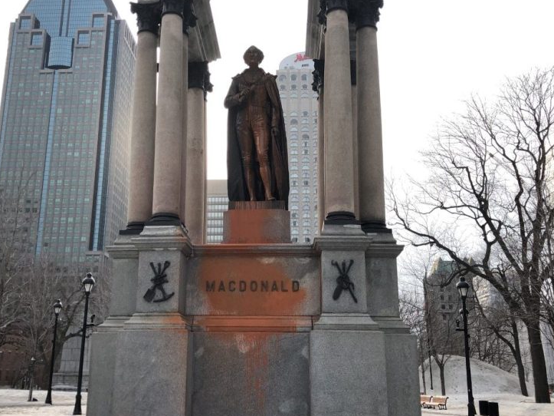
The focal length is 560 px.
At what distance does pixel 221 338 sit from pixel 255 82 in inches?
241

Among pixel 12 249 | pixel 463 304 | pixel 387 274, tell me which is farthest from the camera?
pixel 12 249

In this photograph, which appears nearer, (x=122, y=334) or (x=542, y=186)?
(x=122, y=334)

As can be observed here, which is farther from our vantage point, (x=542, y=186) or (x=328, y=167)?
(x=542, y=186)

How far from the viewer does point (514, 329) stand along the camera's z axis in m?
37.5

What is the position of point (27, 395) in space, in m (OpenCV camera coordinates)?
(-17.61, 13.20, 38.63)

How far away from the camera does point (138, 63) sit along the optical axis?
12.9 meters

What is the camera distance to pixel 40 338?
43.5 m

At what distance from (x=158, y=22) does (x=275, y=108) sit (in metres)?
3.45

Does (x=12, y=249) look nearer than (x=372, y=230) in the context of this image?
No

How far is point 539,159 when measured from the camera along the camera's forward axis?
28.1 meters

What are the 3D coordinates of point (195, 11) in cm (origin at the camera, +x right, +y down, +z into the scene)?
(-212, -508, 1431)

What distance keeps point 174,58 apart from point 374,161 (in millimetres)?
4927

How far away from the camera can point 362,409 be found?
9.62 m

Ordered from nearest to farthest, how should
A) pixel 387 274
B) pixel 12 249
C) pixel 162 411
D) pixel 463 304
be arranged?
pixel 162 411 < pixel 387 274 < pixel 463 304 < pixel 12 249

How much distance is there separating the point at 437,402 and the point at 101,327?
25739mm

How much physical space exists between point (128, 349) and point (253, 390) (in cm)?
237

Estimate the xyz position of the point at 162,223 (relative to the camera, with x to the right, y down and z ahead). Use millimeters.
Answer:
(-2302, 314, 11056)

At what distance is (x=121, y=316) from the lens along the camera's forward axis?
11231mm

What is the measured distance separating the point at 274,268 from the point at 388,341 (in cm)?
260

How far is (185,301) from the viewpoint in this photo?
10.8 meters

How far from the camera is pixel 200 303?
10.9 metres

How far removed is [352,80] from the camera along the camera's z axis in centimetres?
1397
